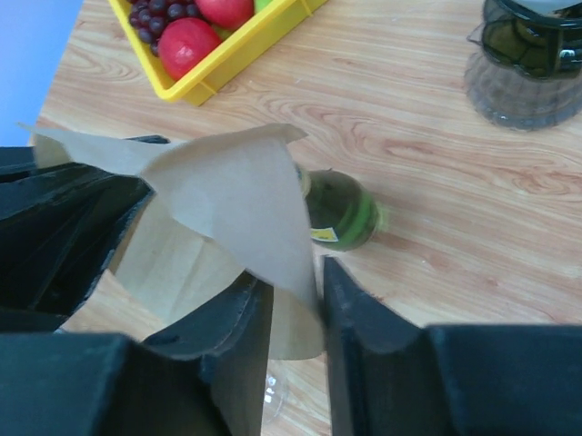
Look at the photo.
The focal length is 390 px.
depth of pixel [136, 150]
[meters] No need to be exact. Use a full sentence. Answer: Pixel [136, 150] has a depth from the camera of 0.13 meters.
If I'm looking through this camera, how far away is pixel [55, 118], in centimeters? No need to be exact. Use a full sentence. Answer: The range from the camera to pixel [55, 118] is 61 centimeters.
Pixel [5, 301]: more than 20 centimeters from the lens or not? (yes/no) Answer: no
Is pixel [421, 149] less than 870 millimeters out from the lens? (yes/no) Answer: yes
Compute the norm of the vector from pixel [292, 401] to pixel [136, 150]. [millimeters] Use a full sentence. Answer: Going straight from pixel [292, 401] to pixel [136, 150] covers 353 millimeters.
